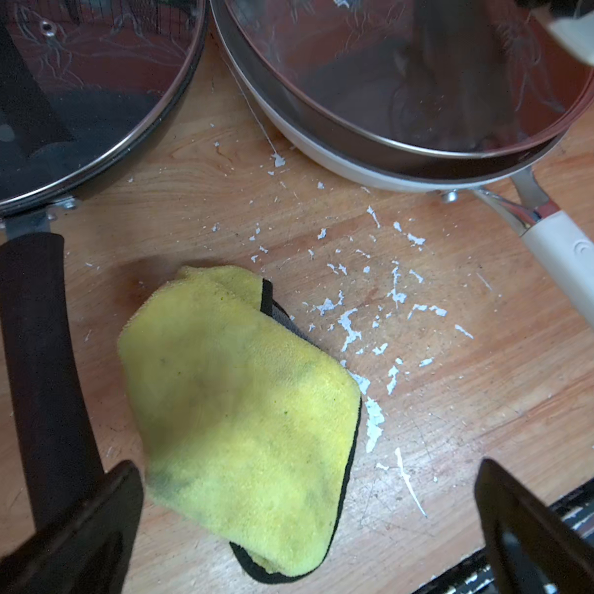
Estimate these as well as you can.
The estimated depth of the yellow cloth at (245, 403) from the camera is 20.5cm.
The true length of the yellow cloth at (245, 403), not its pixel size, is 18.2cm.
